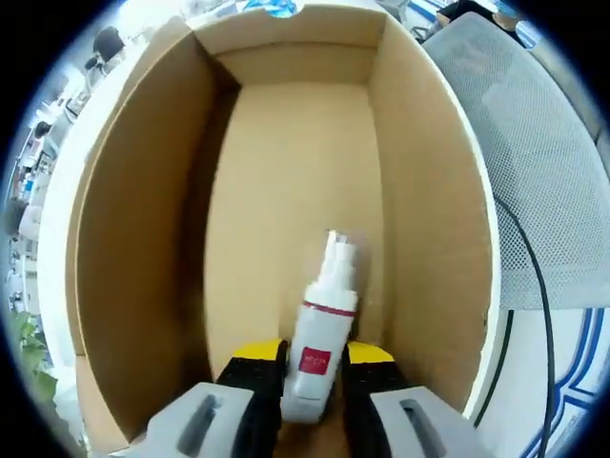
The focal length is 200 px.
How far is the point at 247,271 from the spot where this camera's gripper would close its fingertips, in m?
0.054

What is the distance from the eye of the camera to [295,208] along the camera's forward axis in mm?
129

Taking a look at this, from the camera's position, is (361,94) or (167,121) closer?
(167,121)

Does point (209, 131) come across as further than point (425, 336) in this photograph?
Yes

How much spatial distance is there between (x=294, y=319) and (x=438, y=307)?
8.7 cm

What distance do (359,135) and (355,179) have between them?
4.2 cm

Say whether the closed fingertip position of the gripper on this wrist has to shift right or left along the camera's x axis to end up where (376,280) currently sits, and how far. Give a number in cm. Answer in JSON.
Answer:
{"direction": "right", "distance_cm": 4.3}

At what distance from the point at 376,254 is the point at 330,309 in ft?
0.181

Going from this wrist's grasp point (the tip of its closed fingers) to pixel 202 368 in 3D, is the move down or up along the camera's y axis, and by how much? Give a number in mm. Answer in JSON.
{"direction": "down", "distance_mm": 42}

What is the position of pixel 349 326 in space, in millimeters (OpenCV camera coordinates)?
(17, 39, 94)

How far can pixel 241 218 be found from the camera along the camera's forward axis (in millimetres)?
129

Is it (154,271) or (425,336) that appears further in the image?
(154,271)

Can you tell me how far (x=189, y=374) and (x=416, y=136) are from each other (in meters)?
0.214

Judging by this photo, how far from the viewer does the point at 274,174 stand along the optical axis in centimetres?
13.2

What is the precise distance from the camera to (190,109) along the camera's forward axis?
10.3 cm

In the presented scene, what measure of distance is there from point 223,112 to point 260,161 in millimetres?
76

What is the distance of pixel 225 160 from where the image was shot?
0.439 ft

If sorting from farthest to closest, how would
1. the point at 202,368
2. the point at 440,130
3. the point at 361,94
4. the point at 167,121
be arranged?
the point at 361,94, the point at 202,368, the point at 167,121, the point at 440,130

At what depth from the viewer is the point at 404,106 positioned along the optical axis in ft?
0.267

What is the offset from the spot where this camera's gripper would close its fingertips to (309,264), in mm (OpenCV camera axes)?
(-1, -40, 1)

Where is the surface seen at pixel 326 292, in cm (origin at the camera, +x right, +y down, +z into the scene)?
(0.5, 2.1, 9.3)

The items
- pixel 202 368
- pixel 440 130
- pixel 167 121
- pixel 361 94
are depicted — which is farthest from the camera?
pixel 361 94

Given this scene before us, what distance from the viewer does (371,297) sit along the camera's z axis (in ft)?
0.406

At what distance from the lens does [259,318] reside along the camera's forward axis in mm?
122

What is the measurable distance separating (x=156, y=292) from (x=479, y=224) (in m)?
0.159

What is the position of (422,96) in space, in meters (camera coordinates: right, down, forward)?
(0.049, -0.068, 0.061)

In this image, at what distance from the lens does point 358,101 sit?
142 millimetres
